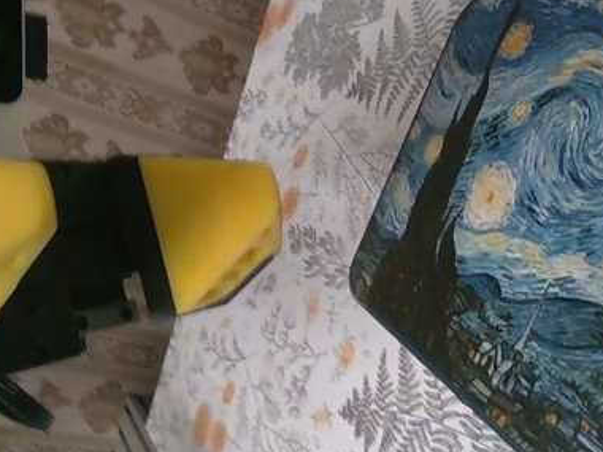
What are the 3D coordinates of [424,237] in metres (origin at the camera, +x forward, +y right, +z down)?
(0.228, 0.045, 0.004)

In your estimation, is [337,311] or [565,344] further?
[337,311]

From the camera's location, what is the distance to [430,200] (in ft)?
0.759

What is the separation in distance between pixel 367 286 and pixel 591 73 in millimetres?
113

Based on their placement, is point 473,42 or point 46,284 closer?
point 46,284

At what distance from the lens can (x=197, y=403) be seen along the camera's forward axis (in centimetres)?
55.7

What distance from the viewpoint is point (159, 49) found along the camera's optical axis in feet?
2.337

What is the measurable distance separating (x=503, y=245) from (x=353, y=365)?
19.7 centimetres

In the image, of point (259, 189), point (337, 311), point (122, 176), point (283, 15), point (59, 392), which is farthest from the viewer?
point (59, 392)

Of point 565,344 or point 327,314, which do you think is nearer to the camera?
point 565,344

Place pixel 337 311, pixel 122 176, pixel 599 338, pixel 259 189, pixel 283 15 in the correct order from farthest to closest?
pixel 283 15, pixel 337 311, pixel 122 176, pixel 259 189, pixel 599 338

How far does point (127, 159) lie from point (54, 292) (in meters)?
0.051

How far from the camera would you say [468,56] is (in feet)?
0.768

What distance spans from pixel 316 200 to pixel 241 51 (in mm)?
352

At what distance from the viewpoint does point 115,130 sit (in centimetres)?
70.3

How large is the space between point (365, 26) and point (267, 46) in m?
0.189

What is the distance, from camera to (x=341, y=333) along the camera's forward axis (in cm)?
39.0

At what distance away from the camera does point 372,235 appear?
0.846 feet

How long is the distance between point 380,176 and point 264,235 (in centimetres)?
22.3

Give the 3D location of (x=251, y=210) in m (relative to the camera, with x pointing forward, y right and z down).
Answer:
(0.186, -0.015, -0.005)

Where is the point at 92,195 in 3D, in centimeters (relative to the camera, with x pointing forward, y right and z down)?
(22.2, -7.4, -1.0)

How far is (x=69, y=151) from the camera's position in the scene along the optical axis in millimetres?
685

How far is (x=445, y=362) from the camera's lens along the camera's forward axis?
0.660 feet
